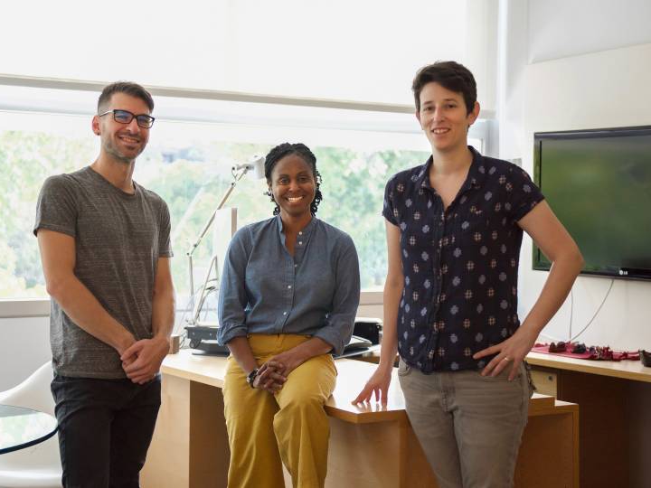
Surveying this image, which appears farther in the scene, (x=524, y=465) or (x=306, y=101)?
(x=306, y=101)

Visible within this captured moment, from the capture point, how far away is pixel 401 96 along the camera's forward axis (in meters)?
4.81

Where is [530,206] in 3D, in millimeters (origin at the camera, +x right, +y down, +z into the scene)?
(475, -87, 2123)

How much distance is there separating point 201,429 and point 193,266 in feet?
3.96

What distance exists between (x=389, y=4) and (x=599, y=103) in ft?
3.96

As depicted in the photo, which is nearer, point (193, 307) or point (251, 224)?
point (251, 224)

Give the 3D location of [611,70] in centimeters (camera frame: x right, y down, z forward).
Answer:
(135, -82, 432)

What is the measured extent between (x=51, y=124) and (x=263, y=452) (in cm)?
209

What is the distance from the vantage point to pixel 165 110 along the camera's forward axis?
4.24 m

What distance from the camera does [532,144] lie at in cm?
469

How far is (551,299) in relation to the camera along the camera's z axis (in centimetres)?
212

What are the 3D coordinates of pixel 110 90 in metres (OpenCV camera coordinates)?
(-0.56, -0.40, 2.34)

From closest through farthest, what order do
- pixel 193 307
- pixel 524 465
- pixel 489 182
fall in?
pixel 489 182 → pixel 524 465 → pixel 193 307

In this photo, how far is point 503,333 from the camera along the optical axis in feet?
7.03

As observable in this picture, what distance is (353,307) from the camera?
279 cm

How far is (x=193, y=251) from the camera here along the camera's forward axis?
4.03 m

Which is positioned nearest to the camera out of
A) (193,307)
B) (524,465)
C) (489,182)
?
(489,182)

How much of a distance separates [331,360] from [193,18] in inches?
84.5

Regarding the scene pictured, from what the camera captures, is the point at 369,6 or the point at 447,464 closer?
the point at 447,464

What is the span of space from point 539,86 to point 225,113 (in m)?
1.62

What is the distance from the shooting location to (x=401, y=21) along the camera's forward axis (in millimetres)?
4814

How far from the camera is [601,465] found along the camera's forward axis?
163 inches

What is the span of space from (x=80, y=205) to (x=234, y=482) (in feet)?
3.19
